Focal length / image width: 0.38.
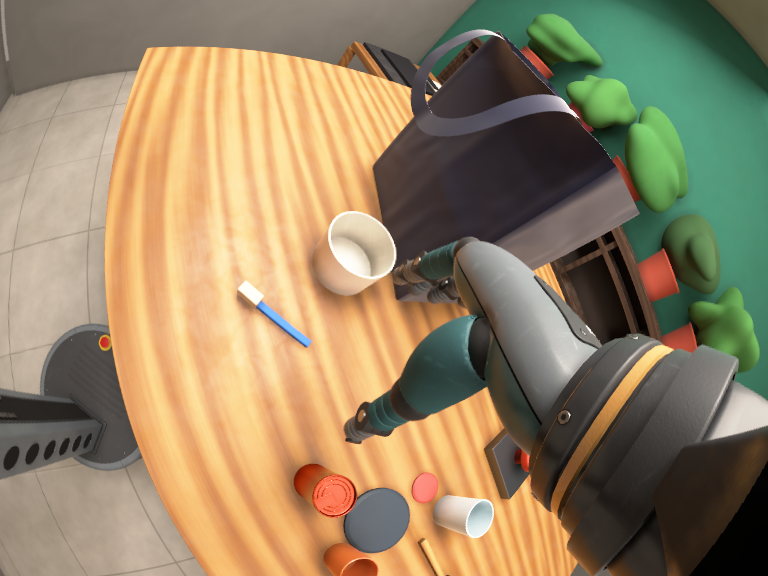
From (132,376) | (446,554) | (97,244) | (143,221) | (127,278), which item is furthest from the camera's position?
(97,244)

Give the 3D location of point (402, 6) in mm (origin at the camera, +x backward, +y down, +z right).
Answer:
(-1441, -2094, 138)

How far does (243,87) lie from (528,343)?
0.74 m

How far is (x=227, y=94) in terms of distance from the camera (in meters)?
0.47

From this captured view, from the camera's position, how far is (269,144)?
48.8cm

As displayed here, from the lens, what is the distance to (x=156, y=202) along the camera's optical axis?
1.093 ft

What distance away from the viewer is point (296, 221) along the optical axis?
462 mm

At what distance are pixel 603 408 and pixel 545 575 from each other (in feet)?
3.22

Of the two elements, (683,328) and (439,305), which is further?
(683,328)

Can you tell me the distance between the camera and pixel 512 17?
1.32m

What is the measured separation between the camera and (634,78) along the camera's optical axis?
0.91 m

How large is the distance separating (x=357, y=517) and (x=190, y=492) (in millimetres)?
227

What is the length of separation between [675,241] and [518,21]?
70.61 inches

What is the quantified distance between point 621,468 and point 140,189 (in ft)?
1.78

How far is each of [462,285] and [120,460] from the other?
0.98 meters

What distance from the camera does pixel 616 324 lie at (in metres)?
1.27

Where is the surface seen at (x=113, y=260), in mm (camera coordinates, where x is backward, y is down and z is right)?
(-273, -37, -367)

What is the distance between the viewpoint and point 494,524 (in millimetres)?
437

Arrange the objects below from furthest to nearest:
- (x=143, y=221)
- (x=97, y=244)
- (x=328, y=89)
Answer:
(x=97, y=244) > (x=328, y=89) > (x=143, y=221)

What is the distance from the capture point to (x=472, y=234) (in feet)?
1.24

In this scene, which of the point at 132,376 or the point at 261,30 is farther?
the point at 261,30

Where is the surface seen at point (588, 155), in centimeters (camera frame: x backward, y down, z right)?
(-23.6, -14.2, 21.9)

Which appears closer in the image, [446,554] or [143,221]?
[143,221]
